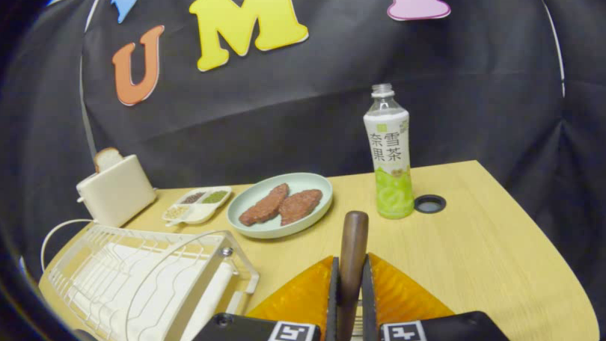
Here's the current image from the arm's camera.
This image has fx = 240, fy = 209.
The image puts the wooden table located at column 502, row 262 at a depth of 0.191 meters.
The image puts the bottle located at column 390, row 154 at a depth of 0.298 meters.
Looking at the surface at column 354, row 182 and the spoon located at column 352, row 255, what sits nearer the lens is the spoon located at column 352, row 255.
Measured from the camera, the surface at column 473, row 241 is 0.246 meters away.
